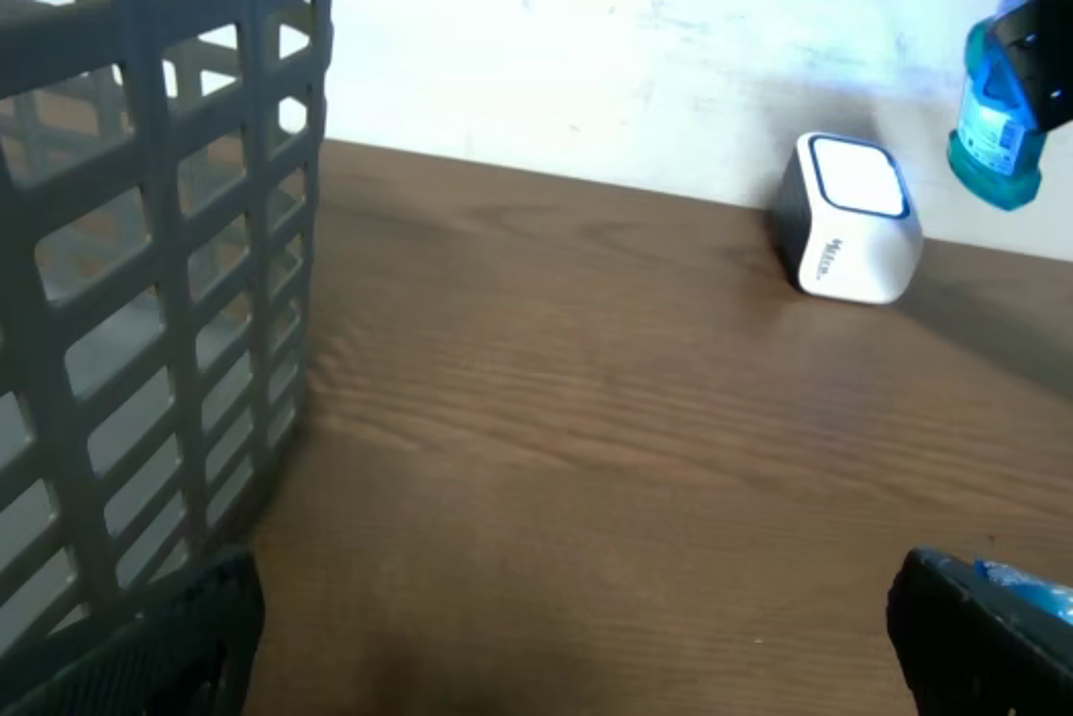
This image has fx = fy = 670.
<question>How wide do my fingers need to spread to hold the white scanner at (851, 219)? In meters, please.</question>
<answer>It measures about 0.120m.</answer>
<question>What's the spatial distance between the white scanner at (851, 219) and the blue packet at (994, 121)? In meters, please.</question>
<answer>Approximately 0.110m.</answer>
